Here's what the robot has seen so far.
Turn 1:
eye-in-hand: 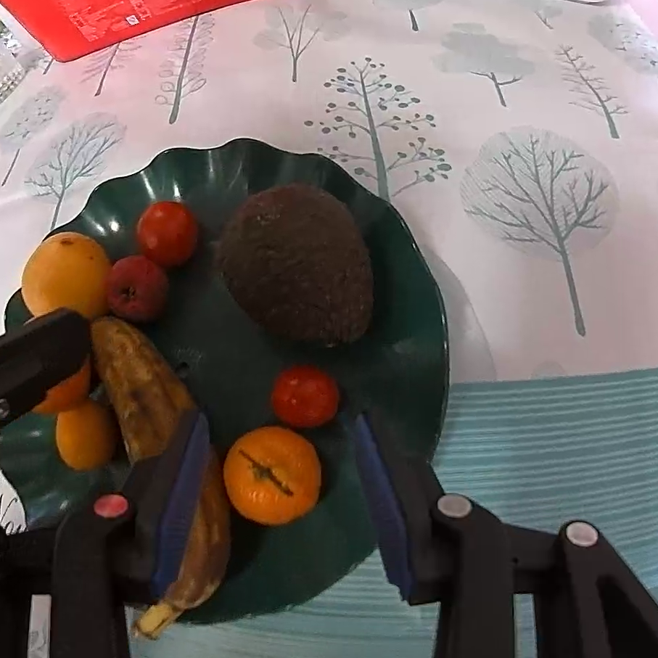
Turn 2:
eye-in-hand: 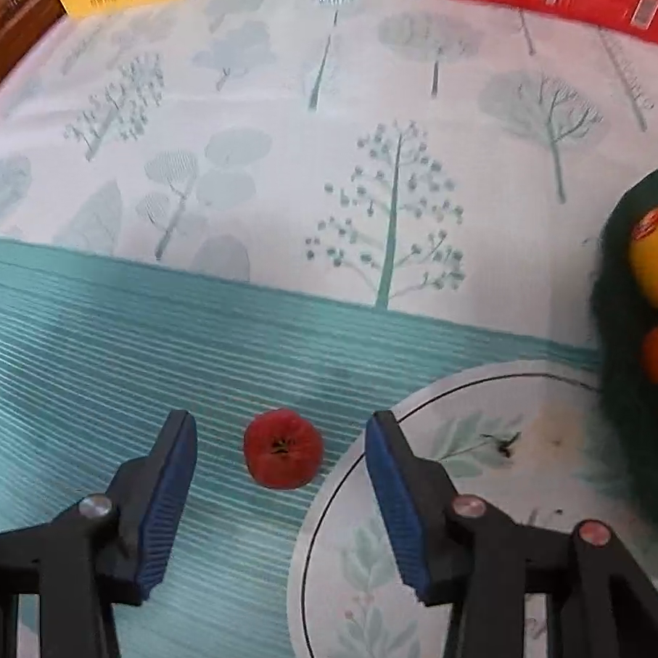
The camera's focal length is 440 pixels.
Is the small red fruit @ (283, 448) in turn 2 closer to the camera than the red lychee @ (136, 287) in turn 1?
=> yep
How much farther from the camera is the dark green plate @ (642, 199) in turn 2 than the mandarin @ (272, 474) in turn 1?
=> 2.6 centimeters
